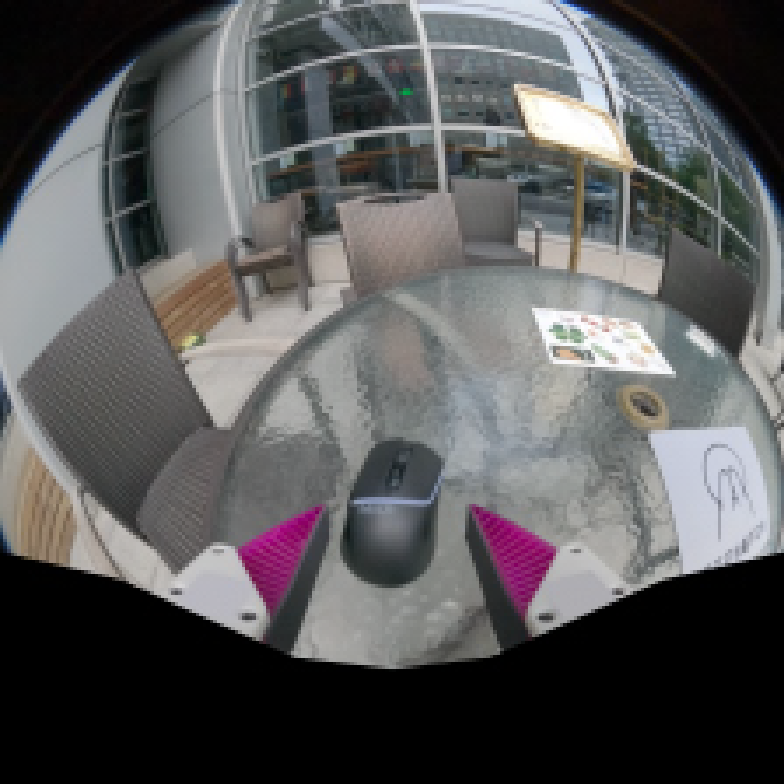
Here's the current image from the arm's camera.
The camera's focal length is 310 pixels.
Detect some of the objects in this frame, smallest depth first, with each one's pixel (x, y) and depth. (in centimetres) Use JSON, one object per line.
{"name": "black computer mouse", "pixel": [390, 537], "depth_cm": 17.6}
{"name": "tape roll", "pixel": [638, 404], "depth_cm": 26.5}
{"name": "sticker sheet", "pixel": [572, 337], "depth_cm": 37.5}
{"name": "brown wicker chair", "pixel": [390, 239], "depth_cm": 109.4}
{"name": "brown wicker chair", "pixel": [488, 211], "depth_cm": 194.5}
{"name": "wooden bench", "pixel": [197, 302], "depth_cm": 219.4}
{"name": "brown wicker chair", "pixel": [278, 225], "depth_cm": 227.6}

